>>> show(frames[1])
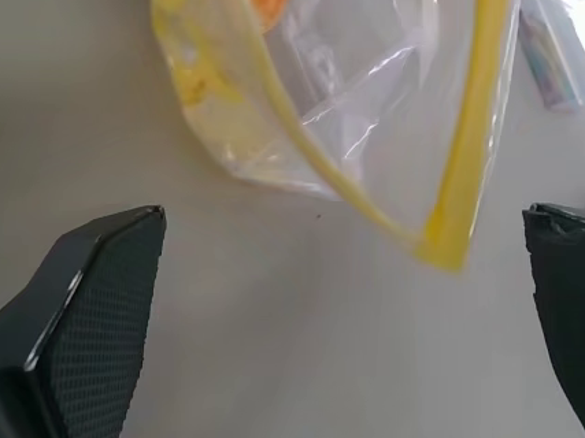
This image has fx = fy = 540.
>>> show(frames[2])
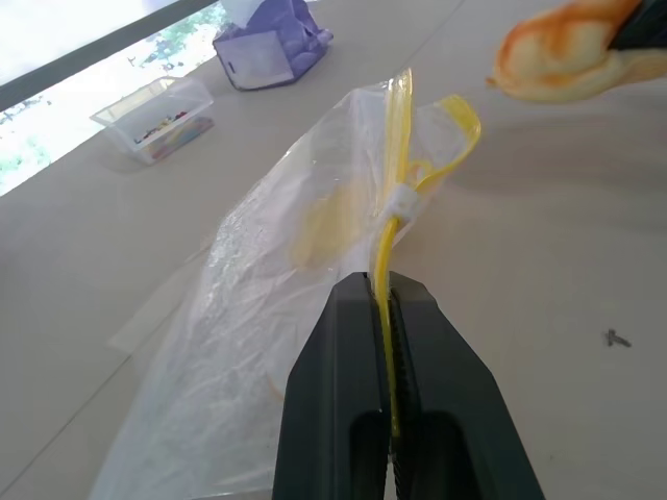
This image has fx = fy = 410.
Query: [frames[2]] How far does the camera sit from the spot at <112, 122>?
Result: The estimated depth of the spot at <112, 122> from the camera is 17.3 in.
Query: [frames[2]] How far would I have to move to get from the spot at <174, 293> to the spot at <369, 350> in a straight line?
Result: Measured in 3D, the distance from the spot at <174, 293> to the spot at <369, 350> is 8.2 in.
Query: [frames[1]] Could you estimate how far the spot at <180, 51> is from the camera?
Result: The distance between the lens and the spot at <180, 51> is 5.2 in.
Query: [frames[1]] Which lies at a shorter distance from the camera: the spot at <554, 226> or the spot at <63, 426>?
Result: In the comparison between the spot at <554, 226> and the spot at <63, 426>, the closer to the camera is the spot at <63, 426>.
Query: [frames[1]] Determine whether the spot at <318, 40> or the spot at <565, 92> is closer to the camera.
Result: Depth-wise, of the spot at <318, 40> and the spot at <565, 92>, the nearer is the spot at <318, 40>.
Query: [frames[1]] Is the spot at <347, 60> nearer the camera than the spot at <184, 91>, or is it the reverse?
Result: Comparing the spot at <347, 60> and the spot at <184, 91>, the smaller distance from the camera belongs to the spot at <184, 91>.
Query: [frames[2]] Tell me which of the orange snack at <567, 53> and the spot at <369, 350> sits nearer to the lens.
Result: Between the orange snack at <567, 53> and the spot at <369, 350>, the one more in the foreground is the spot at <369, 350>.
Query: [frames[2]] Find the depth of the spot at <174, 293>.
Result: The z-distance from the camera to the spot at <174, 293> is 9.8 in.
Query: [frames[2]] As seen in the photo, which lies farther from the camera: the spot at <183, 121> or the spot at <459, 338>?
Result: Comparing the spot at <183, 121> with the spot at <459, 338>, the object at greater depth is the spot at <183, 121>.
